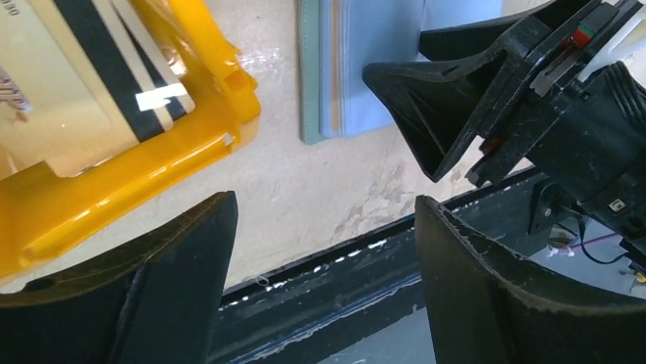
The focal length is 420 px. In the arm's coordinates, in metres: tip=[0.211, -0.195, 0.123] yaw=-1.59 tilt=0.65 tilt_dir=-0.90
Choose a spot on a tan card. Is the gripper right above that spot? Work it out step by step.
Tan card: at (7, 87)
Going straight down, the gripper lands at: (260, 133)
Gap right in the image ≈ -0.092 m
Gap up in the image ≈ 0.030 m
Image right, in the arm's axes = (cos(yaw), sin(yaw)) = (cos(-1.59), sin(-1.59)) = (-0.019, -1.000)
Image up, in the arm's axes = (-sin(yaw), cos(yaw)) = (1.000, -0.019)
Move = gap right × image right + gap up × image up = -0.092 × (-0.019, -1.000) + 0.030 × (1.000, -0.019) = (0.032, 0.091) m
New position = tip + move = (0.211, -0.195) + (0.032, 0.091) = (0.243, -0.104) m
Distance to move = √(0.032² + 0.091²) = 0.096 m
Lined up (within 0.02 m)? 0.096 ≥ 0.02, so no
